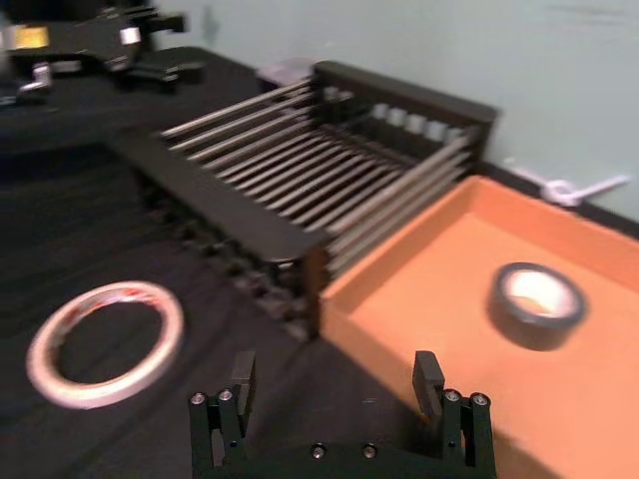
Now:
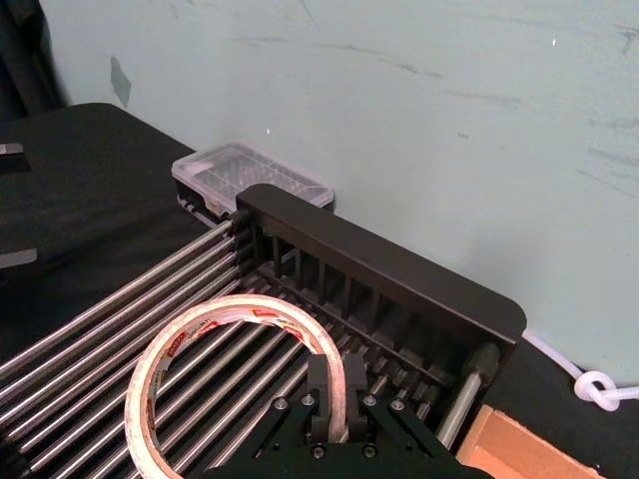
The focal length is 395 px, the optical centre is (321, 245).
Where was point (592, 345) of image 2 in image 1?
[559, 164]
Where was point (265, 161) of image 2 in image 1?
hidden
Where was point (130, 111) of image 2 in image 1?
[214, 49]
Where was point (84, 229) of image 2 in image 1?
[193, 113]
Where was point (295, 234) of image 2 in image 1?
[350, 83]
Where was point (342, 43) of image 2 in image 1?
out of view
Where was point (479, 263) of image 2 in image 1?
hidden
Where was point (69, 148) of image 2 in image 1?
hidden
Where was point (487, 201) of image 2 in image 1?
[485, 61]
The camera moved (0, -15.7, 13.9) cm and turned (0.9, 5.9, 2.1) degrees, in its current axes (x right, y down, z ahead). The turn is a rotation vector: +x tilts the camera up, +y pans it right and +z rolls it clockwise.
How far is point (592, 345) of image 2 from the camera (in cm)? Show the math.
Same point in image 1: (559, 164)
Lens distortion: small
Without the rotation = (559, 164) rotated by (-0.9, -5.9, -2.1) degrees = (503, 167)
Disparity in y = 167 - 345 = -178 px
Pixels from centre = 167 - 245 = -78 px
Depth = (focal length * move down - pixels from centre * move ahead) / disparity = (395 * (-15.7) - (-78) * 13.9) / (-178) = (-6201.5 - (-1084.2)) / (-178) = -5117.3 / (-178) = 28.7 cm
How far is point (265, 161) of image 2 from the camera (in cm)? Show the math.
Same point in image 1: hidden, so can't triangulate
Estimated depth: about 42.7 cm
